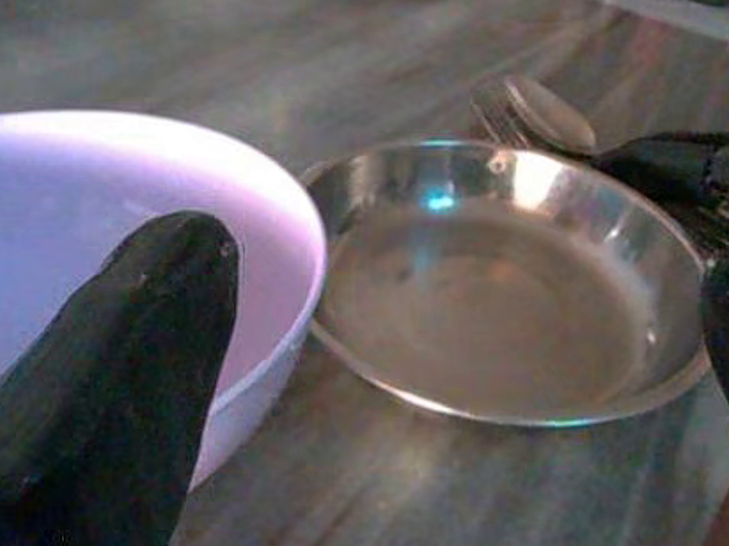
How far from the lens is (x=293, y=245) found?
8.05 inches

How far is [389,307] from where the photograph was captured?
25.6cm

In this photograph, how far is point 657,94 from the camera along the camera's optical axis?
17.79 inches

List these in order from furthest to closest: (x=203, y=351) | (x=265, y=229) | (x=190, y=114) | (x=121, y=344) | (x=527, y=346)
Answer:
(x=190, y=114), (x=527, y=346), (x=265, y=229), (x=203, y=351), (x=121, y=344)

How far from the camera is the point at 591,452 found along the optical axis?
0.715 feet

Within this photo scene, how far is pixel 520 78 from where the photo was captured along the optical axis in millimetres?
447

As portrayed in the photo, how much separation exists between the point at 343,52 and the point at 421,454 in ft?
1.03

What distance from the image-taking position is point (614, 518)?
0.20 m

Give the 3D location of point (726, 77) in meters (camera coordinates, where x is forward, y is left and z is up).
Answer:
(0.493, -0.261, 0.141)

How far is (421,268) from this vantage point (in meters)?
0.27

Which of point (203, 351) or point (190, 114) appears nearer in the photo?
point (203, 351)

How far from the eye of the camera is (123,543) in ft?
0.24

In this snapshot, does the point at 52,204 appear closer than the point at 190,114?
Yes

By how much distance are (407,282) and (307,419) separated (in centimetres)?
6.9

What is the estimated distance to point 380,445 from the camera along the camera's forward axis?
0.21m

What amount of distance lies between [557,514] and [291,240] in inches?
4.17

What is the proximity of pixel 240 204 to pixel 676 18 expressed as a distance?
542 mm

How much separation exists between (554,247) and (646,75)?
0.26m

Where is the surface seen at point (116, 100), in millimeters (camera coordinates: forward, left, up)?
(375, 127, 89)

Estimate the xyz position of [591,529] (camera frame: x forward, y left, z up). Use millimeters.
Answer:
(198, -62, -70)

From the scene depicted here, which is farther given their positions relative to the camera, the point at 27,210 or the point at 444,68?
the point at 444,68

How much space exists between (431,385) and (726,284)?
14.8 centimetres

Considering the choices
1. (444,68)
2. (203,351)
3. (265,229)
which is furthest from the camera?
(444,68)
